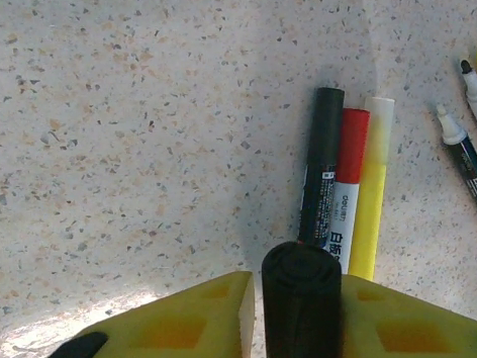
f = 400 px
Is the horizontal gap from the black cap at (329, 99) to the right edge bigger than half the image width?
no
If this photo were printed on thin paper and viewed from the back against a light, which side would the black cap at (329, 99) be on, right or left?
left
